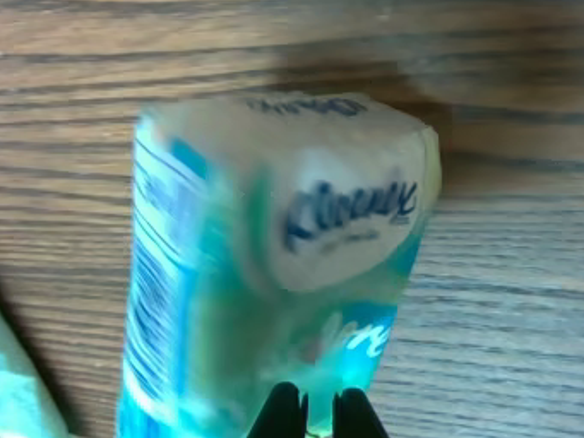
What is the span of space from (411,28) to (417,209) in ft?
0.116

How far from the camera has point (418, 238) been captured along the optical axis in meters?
0.107

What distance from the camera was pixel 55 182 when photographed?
0.492ft

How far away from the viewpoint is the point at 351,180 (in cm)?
9.1

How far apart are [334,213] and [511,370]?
6.6 centimetres

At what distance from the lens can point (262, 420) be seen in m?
0.080

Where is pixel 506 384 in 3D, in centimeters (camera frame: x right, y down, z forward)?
(5.0, 3.9, 12.7)

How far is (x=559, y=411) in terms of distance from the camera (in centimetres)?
12.5

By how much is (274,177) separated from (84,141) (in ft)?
0.245

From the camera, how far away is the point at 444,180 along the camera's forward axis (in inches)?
4.50

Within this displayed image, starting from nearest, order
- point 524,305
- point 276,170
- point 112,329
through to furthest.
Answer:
point 276,170
point 524,305
point 112,329

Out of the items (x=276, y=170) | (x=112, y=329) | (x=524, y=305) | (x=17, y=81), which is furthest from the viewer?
(x=112, y=329)

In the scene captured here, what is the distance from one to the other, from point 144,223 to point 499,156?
0.226 ft

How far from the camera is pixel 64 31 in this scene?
0.434ft

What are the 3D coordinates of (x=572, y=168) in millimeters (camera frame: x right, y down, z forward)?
(55, -10, 105)

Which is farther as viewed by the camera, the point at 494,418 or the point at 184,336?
the point at 494,418

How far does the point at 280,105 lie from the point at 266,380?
0.162 feet

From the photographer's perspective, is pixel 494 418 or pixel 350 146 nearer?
pixel 350 146

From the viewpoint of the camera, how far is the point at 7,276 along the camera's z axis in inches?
6.69

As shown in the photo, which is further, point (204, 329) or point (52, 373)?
point (52, 373)

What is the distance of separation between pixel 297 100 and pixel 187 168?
0.092 feet

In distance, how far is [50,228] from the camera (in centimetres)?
15.7

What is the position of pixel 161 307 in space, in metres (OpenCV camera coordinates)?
(-0.022, 0.015, 0.097)
